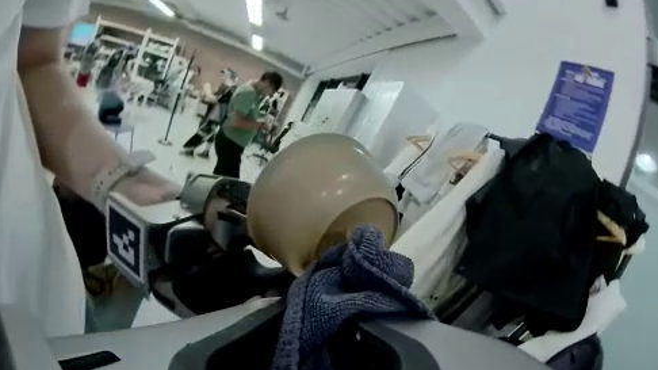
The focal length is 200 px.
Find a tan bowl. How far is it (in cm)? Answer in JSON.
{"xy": [321, 187], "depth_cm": 11.5}
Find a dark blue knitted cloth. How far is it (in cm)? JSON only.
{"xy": [358, 278], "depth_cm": 8.9}
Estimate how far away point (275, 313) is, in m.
0.081
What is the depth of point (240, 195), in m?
0.197
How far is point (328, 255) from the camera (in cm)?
9.9
